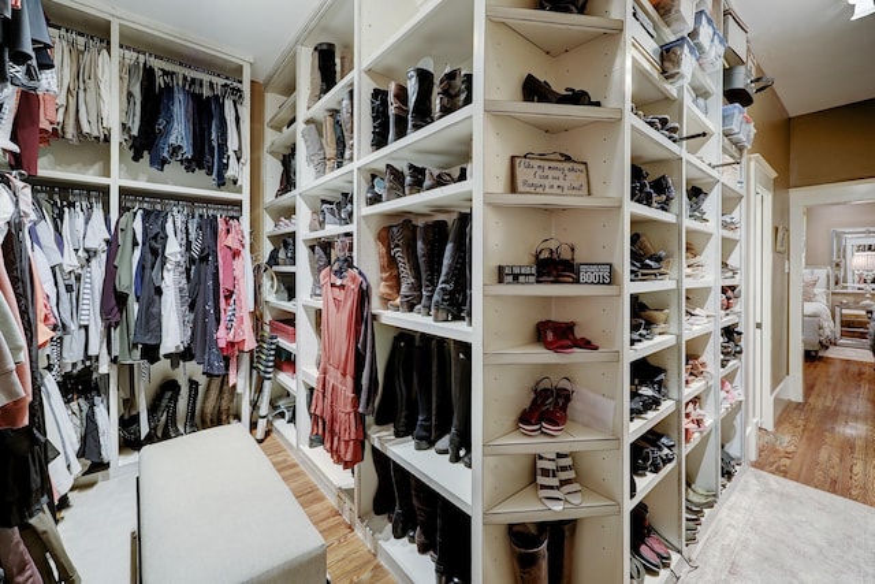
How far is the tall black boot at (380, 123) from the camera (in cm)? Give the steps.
Edge pixels: (378, 87), (379, 149)
True size ≈ 29.1 cm
Apparent size = √((379 - 378)² + (149 - 87)²) = 62 px
Focal length ≈ 370 px
Depth = focal length × true size / apparent size = 370 × 29.1 / 62 = 173.7 cm
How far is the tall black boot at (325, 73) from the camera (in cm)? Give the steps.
Edge pixels: (324, 41), (328, 92)
True size ≈ 32.9 cm
Apparent size = √((328 - 324)² + (92 - 41)²) = 51 px
Depth = focal length × true size / apparent size = 370 × 32.9 / 51 = 238.7 cm
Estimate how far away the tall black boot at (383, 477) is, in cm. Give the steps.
Edge pixels: (377, 448), (378, 516)
True size ≈ 33.3 cm
Apparent size = √((378 - 377)² + (516 - 448)²) = 68 px
Depth = focal length × true size / apparent size = 370 × 33.3 / 68 = 181.2 cm
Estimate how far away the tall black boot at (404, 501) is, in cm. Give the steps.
Edge pixels: (398, 464), (398, 539)
True size ≈ 34.6 cm
Apparent size = 539 - 464 = 75 px
Depth = focal length × true size / apparent size = 370 × 34.6 / 75 = 170.7 cm
